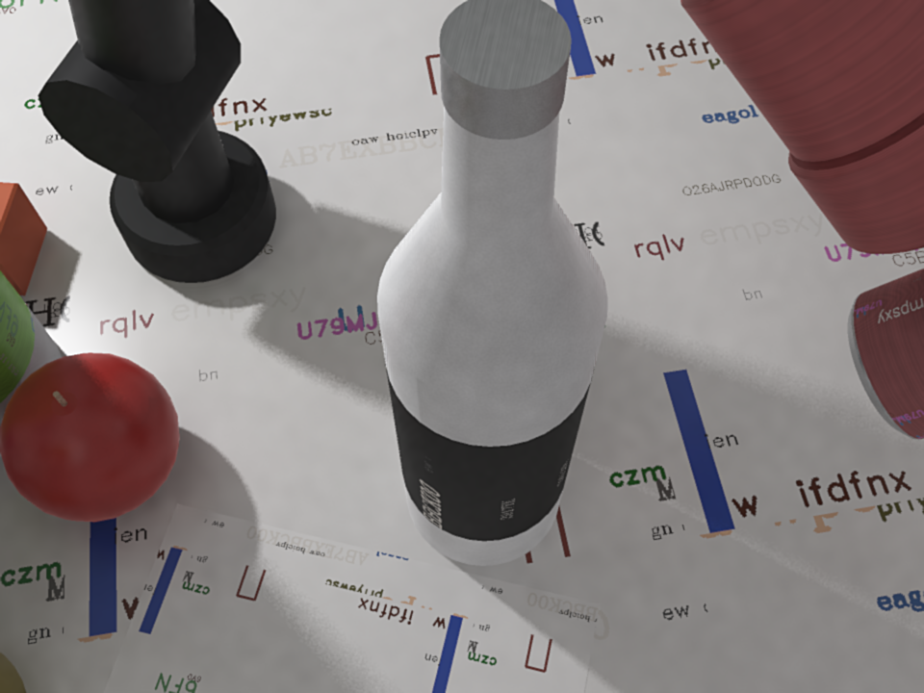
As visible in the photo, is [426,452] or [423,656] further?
[423,656]

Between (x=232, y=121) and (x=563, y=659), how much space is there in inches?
14.41

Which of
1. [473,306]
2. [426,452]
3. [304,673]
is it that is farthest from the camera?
[304,673]

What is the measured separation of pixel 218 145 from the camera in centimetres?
50.7

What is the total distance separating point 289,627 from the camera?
1.513 ft

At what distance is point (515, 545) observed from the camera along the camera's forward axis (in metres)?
0.45

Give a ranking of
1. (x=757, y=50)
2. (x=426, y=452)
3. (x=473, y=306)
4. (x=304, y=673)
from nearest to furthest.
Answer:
(x=473, y=306)
(x=757, y=50)
(x=426, y=452)
(x=304, y=673)

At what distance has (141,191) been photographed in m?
0.51

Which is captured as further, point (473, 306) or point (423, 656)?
point (423, 656)

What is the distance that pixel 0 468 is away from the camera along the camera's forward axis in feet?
1.64

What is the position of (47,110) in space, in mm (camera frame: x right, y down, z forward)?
(-187, -107, 450)

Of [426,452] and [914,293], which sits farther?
[914,293]

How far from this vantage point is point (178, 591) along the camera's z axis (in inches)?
18.46

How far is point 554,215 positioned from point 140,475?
0.25 meters

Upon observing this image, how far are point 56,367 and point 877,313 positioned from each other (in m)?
0.35

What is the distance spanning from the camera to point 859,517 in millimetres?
486

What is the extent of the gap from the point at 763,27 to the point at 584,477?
0.818 feet

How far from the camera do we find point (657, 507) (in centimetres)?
48.8

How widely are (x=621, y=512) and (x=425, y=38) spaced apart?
32.9 cm

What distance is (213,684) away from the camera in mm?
449

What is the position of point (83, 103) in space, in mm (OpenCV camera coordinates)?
(-165, -106, 434)

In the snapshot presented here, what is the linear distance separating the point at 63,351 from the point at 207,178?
0.12 m

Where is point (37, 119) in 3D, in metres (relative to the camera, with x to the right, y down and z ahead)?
(-0.258, -0.137, 0.603)
